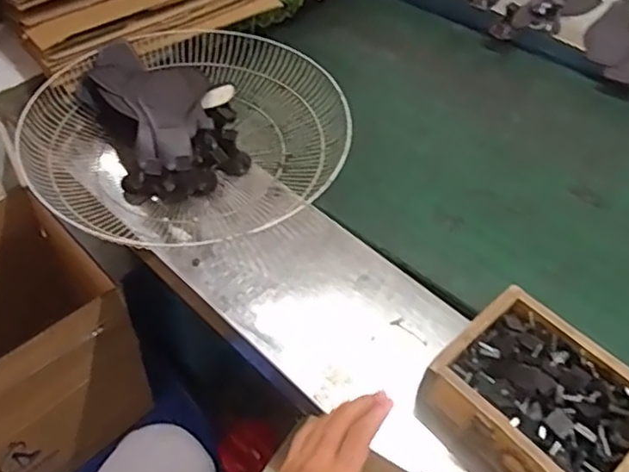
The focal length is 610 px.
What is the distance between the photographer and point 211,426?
1.148m

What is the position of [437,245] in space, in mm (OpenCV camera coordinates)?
(160, 8, 836)

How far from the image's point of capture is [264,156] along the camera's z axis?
2.790ft

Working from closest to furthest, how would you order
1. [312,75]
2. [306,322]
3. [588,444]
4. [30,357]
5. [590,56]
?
[588,444], [306,322], [30,357], [312,75], [590,56]

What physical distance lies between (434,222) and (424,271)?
0.244ft

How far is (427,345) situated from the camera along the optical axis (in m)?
0.697

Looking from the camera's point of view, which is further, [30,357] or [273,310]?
[30,357]

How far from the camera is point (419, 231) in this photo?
33.12 inches

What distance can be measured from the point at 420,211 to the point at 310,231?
6.83 inches

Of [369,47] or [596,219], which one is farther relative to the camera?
[369,47]

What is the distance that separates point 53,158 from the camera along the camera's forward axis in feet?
2.607

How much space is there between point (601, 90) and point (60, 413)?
98.8cm

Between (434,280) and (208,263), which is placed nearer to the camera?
(208,263)

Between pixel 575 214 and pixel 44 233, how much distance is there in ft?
2.819

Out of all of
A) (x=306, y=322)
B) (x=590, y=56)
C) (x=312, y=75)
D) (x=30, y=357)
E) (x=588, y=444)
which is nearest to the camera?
(x=588, y=444)

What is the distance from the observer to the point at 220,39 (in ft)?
3.155

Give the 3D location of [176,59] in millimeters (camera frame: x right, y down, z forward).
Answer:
(-222, -283, 945)

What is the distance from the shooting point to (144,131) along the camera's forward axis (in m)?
0.779

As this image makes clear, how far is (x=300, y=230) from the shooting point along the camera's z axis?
77.5 centimetres

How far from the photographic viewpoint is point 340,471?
0.487 m

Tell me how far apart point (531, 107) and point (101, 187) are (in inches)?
27.65

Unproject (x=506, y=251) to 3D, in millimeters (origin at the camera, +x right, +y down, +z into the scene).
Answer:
(248, 17, 837)

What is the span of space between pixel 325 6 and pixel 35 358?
0.844m
